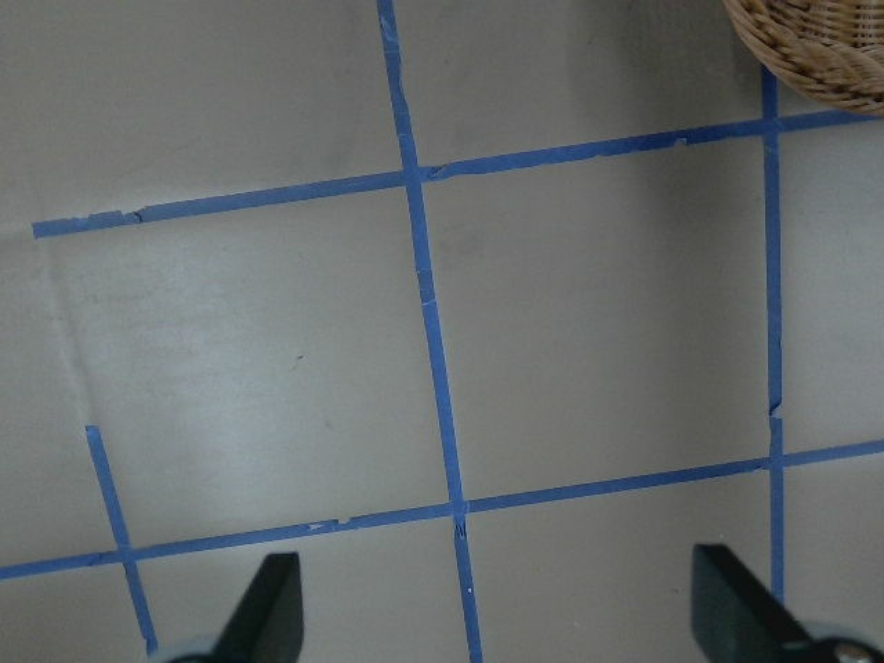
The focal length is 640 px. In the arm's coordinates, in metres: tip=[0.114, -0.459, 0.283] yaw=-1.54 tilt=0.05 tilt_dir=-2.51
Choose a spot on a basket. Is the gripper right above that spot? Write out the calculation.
Basket: pixel (821, 47)
Spot straight below the gripper: (450, 351)
Offset right in the picture ≈ 0.231 m
Offset up in the picture ≈ 0.187 m
Picture right, in the arm's axes = (cos(yaw), sin(yaw)) = (cos(-1.54), sin(-1.54)) = (0.031, -1.000)
Picture up, in the arm's axes = (-sin(yaw), cos(yaw)) = (1.000, 0.031)
Move = offset right × picture right + offset up × picture up = 0.231 × (0.031, -1.000) + 0.187 × (1.000, 0.031) = (0.194, -0.225) m
New position = tip + move = (0.114, -0.459) + (0.194, -0.225) = (0.308, -0.684) m
Length of the move = √(0.194² + (-0.225)²) = 0.297 m
Lined up (within 0.02 m)? 0.297 ≥ 0.02, so no
